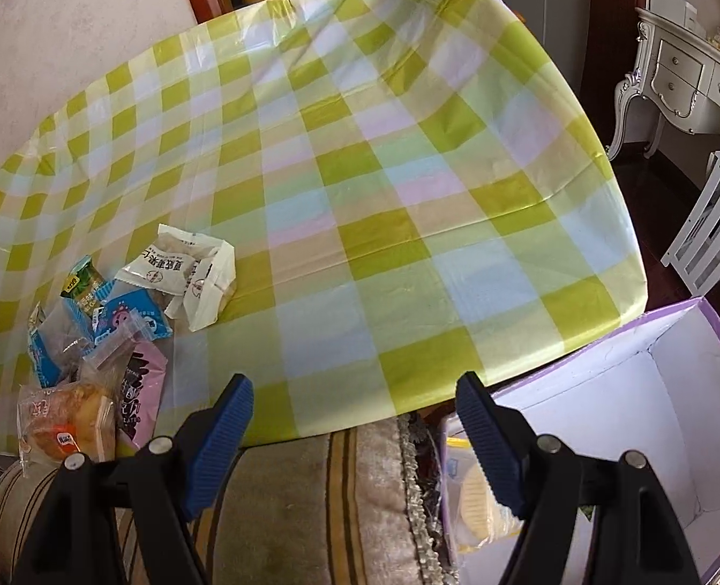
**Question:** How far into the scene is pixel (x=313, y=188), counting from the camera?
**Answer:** 0.288 m

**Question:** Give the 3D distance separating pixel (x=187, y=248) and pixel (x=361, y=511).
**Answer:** 0.219 m

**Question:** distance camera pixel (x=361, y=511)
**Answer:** 0.135 m

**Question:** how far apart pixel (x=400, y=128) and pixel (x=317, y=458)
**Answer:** 0.309 m

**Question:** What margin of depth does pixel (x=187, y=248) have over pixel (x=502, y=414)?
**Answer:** 0.148 m

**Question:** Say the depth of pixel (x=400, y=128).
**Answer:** 0.313 m

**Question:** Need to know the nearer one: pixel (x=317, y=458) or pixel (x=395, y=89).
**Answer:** Pixel (x=317, y=458)

